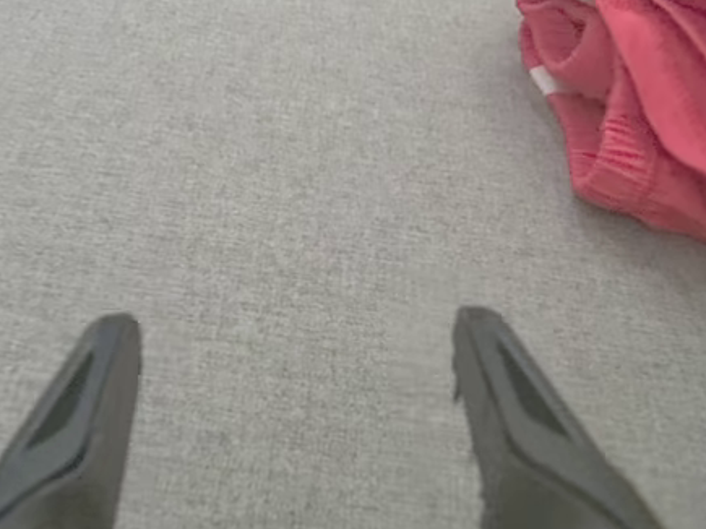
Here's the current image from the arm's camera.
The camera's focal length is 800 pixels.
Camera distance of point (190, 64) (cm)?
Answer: 26.2
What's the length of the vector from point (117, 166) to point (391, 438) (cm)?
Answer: 10.8
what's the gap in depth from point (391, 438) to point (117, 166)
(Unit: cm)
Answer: 4.2
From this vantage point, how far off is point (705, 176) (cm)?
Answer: 20.7
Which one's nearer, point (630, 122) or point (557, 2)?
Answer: point (630, 122)
